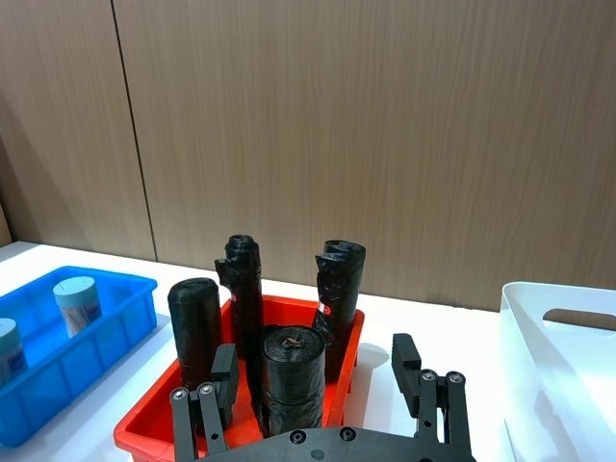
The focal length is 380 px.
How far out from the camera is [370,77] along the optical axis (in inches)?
21.15

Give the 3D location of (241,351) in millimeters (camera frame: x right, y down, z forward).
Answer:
(-82, 153, 480)

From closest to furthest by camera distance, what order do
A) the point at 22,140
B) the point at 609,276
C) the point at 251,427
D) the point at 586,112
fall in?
the point at 251,427
the point at 586,112
the point at 609,276
the point at 22,140

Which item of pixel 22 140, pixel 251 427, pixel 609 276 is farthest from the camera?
pixel 22 140

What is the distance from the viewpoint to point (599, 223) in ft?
1.699

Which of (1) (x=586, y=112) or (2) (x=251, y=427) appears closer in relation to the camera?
(2) (x=251, y=427)

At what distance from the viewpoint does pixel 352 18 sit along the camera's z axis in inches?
20.38

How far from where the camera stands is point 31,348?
0.512 metres

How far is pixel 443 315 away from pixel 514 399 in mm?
235

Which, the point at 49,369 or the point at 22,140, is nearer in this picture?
the point at 49,369

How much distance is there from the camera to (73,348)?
416 mm

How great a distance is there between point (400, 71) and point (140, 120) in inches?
17.81

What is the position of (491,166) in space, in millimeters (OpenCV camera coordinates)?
(261, -91, 532)

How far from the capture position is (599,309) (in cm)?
43.0

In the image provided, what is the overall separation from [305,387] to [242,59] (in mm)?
502

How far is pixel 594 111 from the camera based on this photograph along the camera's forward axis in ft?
1.558

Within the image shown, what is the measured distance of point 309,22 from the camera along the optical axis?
536 mm

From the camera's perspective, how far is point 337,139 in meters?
0.580

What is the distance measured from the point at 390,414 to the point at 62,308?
0.432 metres

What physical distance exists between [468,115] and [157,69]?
0.496 metres

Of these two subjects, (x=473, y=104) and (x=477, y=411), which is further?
(x=473, y=104)

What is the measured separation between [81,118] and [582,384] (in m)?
0.883

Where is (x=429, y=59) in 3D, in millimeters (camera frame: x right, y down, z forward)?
(167, -232, 508)
